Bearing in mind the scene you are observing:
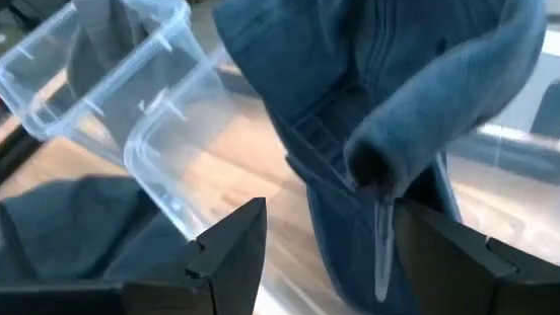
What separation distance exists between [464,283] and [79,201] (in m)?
0.361

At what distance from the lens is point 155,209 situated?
1.204ft

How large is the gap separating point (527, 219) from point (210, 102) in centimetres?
34.4

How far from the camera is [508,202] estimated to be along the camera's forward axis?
10.05 inches

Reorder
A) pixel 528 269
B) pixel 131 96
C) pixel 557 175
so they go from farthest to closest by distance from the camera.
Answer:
pixel 131 96, pixel 557 175, pixel 528 269

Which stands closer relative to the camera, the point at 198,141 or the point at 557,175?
the point at 557,175

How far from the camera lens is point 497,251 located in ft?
0.211

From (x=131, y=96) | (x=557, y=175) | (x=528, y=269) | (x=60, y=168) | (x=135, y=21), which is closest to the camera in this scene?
(x=528, y=269)

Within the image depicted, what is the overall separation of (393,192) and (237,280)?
0.182 ft

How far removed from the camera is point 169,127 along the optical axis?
0.837ft

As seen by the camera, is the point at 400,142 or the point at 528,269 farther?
the point at 400,142

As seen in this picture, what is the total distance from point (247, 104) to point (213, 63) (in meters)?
0.190

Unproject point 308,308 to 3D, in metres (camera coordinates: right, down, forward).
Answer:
(0.025, 0.126, 0.273)

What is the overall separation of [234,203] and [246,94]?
0.536 feet

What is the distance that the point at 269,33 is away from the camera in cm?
17.9

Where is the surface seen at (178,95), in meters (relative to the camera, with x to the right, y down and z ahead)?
(-0.075, -0.046, 0.250)

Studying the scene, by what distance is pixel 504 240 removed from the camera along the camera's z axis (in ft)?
0.792

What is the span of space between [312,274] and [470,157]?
0.583ft

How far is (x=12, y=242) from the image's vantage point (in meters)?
0.310

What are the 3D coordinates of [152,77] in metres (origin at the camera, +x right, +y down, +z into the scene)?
(-0.125, -0.079, 0.332)

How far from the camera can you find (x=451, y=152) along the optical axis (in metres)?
0.297

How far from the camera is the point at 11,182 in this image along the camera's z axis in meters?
0.561

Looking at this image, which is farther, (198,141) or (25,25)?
(25,25)
